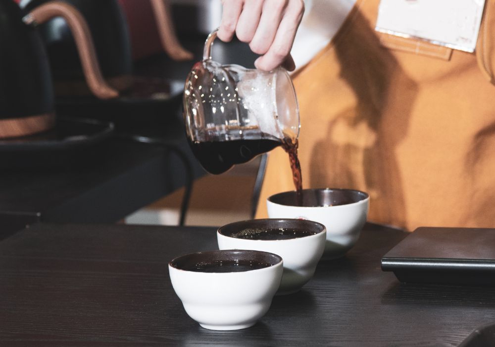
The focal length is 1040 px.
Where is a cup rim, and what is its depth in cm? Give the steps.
Location: (244, 252)
Opposite edges: (168, 262), (281, 257)
Size in pixels = sqrt((281 - 168)^2 + (262 - 257)^2) = 113 px
Physical size ≈ 9.2 cm
Distance from the camera = focal length * physical size / size in pixels = 1040 * 9.2 / 113 = 84.7 cm
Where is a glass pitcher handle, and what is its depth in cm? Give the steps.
Location: (209, 45)
Opposite edges: (204, 60), (215, 28)
Size in pixels = sqrt((215 - 204)^2 + (60 - 28)^2) = 34 px
Physical size ≈ 3.5 cm
Distance from the camera = focal length * physical size / size in pixels = 1040 * 3.5 / 34 = 107.1 cm
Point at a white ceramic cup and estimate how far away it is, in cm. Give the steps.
Location: (225, 287)
Opposite edges: (173, 287), (279, 284)
Size in pixels = sqrt((279 - 173)^2 + (287 - 284)^2) = 106 px
Physical size ≈ 8.3 cm
Distance from the camera = focal length * physical size / size in pixels = 1040 * 8.3 / 106 = 81.4 cm
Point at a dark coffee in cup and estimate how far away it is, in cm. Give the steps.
Location: (272, 233)
Opposite edges: (230, 235), (316, 232)
Size in pixels = sqrt((316 - 230)^2 + (235 - 232)^2) = 86 px
Physical size ≈ 7.7 cm
Distance from the camera = focal length * physical size / size in pixels = 1040 * 7.7 / 86 = 93.1 cm
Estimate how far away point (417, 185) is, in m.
1.308
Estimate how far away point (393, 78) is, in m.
1.300
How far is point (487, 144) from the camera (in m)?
1.257
